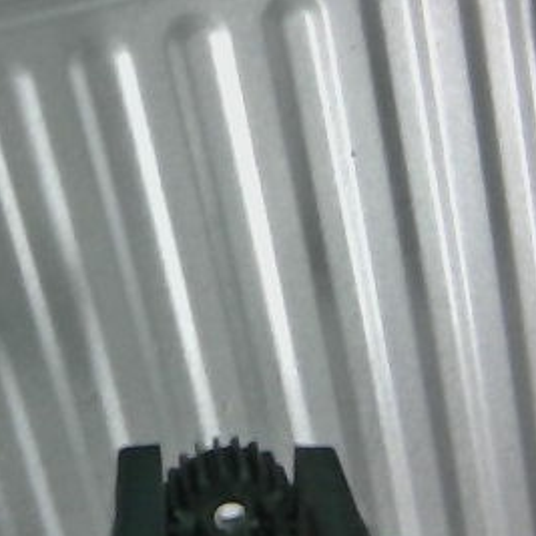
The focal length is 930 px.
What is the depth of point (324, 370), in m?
0.21
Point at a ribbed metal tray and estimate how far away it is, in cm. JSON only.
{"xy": [278, 149], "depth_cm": 19.6}
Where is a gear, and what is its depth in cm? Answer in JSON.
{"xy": [231, 506], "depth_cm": 14.1}
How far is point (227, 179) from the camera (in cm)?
19.7
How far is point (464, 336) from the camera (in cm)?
21.1
